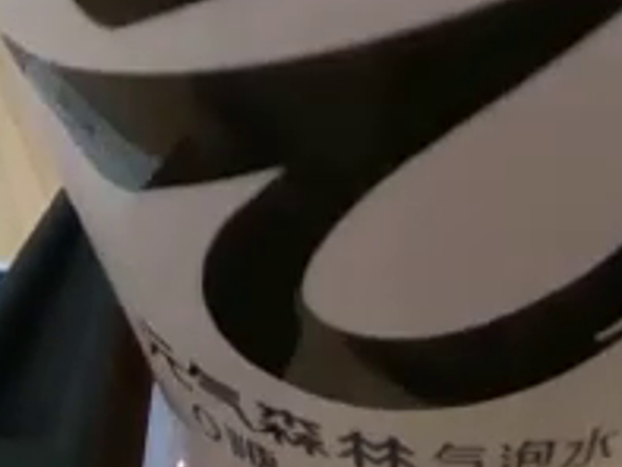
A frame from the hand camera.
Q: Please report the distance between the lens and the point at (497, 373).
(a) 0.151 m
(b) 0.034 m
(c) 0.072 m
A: (c)
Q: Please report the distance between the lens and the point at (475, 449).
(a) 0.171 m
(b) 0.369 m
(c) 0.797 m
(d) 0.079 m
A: (d)
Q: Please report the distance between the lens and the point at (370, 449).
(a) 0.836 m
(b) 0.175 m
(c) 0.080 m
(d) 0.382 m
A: (c)
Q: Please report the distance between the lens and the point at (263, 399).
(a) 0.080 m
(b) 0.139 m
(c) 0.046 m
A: (a)
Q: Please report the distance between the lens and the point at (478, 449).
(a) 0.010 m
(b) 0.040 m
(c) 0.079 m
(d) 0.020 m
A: (c)
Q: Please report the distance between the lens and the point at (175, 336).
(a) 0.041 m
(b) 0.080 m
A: (b)
